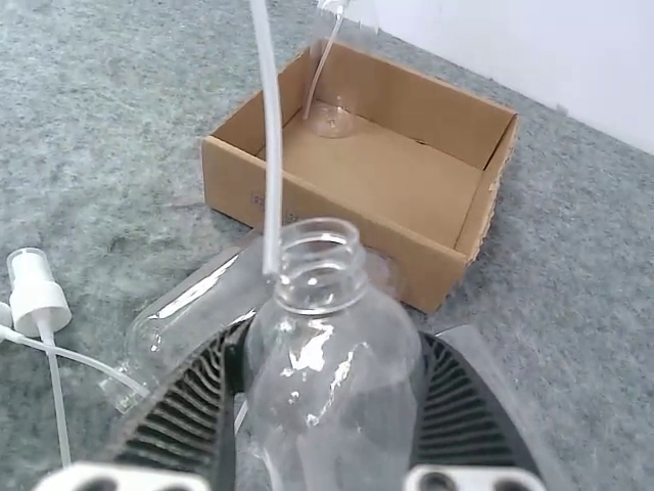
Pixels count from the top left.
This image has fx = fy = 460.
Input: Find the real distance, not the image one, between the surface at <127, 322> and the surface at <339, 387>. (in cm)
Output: 16.1 cm.
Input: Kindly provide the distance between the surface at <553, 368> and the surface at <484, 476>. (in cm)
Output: 20.2 cm.
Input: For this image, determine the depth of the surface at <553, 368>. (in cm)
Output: 24.7 cm.
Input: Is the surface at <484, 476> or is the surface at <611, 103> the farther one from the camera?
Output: The surface at <611, 103>.
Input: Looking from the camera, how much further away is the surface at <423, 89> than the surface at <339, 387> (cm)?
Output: 23.4 cm.
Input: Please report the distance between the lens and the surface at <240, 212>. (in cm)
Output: 27.7 cm.
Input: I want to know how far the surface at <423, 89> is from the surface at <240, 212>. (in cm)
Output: 16.9 cm.
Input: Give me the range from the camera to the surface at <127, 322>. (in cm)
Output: 23.3 cm.
